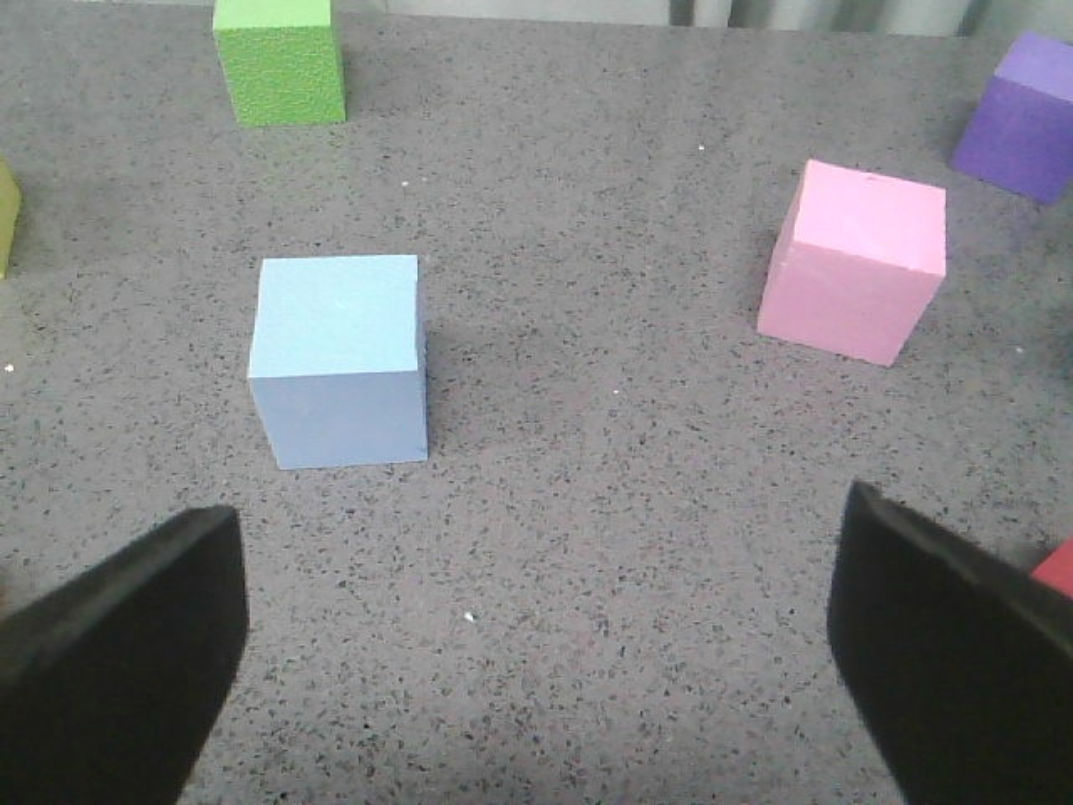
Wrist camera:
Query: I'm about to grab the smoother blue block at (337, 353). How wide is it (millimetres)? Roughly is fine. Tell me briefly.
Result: Roughly 60 millimeters.
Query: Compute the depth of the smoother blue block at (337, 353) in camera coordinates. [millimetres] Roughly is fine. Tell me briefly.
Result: 297 millimeters or so.
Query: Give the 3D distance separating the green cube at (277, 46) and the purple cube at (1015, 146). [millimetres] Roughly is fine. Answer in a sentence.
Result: I get 405 millimeters.
